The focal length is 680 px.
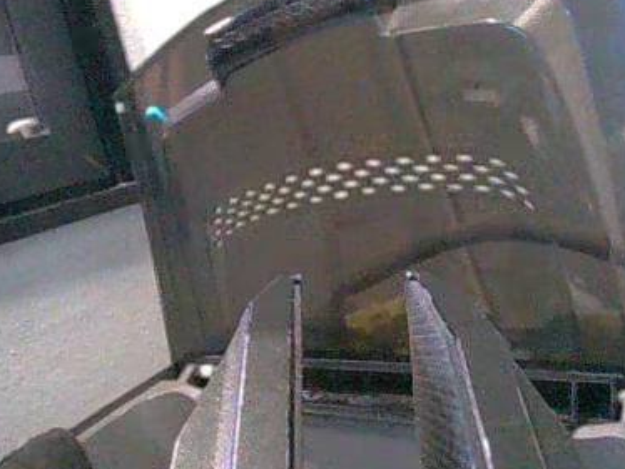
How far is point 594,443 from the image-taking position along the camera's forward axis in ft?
1.165

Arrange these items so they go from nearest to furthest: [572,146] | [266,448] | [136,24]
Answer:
1. [266,448]
2. [572,146]
3. [136,24]

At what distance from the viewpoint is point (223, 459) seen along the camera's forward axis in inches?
2.83

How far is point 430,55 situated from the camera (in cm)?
40.4

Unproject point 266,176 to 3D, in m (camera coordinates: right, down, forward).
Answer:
(-0.035, -0.044, 0.510)

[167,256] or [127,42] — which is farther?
[127,42]

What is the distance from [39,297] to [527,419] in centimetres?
76.4

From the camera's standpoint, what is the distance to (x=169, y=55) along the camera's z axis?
551mm

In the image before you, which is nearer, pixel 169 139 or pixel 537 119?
pixel 537 119

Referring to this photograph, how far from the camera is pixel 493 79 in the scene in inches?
14.93

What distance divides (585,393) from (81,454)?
380 millimetres

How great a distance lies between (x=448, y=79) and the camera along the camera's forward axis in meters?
0.399

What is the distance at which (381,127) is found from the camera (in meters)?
0.439

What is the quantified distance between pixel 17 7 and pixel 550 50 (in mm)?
703

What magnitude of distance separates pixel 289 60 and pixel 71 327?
1.541 feet

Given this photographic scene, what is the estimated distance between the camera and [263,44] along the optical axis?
18.93 inches

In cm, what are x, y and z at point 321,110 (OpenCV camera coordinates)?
(0.6, -8.6, 46.5)

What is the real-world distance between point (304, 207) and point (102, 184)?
450 mm

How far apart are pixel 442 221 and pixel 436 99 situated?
77mm

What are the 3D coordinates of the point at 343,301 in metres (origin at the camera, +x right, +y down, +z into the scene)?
(0.022, 0.049, 0.500)

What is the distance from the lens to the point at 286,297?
94 millimetres

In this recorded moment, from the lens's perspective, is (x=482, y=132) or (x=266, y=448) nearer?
(x=266, y=448)

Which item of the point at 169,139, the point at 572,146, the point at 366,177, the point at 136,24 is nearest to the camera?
the point at 572,146
